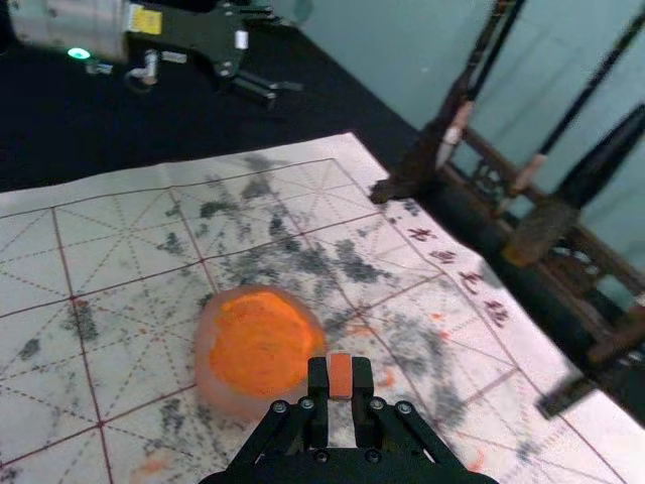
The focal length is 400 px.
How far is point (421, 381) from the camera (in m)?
0.295
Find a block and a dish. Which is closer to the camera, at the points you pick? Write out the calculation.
Block: pixel (342, 374), depth: about 14.8 cm
Dish: pixel (260, 344), depth: about 27.9 cm
Compare the depths: 14.8 < 27.9
Closer: block
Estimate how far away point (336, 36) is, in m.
0.670
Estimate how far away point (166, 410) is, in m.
0.251
